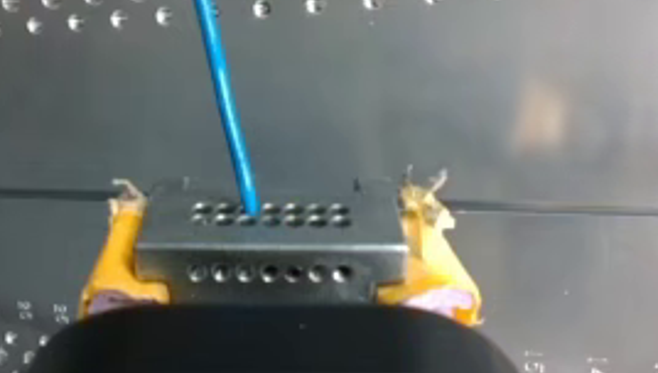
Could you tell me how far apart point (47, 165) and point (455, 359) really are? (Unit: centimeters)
26.2
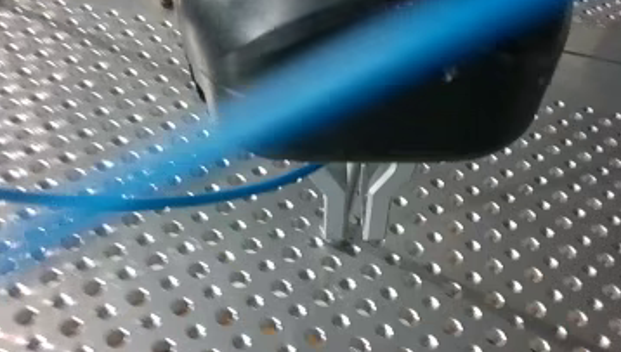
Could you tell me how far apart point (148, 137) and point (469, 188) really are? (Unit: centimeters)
18.5
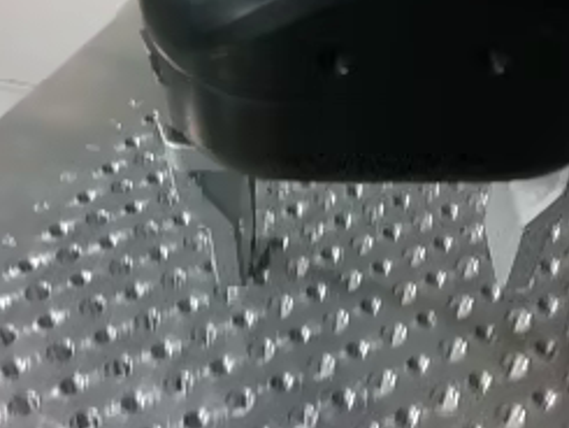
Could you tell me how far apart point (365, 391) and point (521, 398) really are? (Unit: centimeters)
4.9
